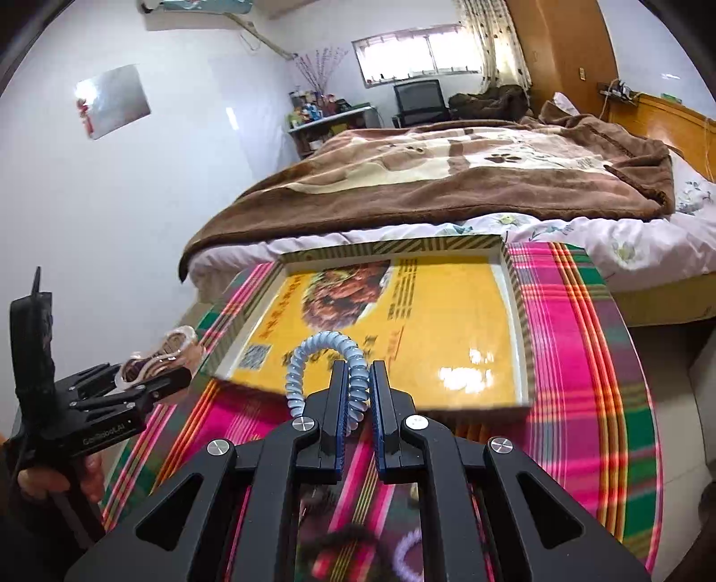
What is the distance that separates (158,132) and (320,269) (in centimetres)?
147.1

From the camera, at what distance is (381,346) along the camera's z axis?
273 mm

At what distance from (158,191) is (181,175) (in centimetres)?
18.7

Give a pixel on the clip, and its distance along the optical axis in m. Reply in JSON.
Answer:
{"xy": [161, 354], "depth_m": 0.186}

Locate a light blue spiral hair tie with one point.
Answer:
(330, 343)

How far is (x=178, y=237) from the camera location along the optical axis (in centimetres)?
125.7

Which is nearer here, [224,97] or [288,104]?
[224,97]

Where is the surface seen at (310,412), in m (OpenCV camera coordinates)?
(-0.015, 0.037, 0.085)

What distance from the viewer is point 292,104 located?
2126 mm

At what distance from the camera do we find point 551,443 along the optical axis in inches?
5.92

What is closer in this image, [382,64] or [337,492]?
[337,492]

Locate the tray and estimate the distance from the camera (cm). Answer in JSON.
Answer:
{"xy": [522, 323], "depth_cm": 21.7}

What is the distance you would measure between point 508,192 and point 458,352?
1.722ft

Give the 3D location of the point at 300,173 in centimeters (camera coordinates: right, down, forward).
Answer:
(-20.8, -47.8, 94.9)

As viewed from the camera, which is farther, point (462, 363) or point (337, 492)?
point (462, 363)

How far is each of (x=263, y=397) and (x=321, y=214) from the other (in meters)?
0.54

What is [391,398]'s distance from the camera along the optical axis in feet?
0.30

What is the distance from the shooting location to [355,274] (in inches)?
15.01

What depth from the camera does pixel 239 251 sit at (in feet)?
2.13

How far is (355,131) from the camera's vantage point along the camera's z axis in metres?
1.59
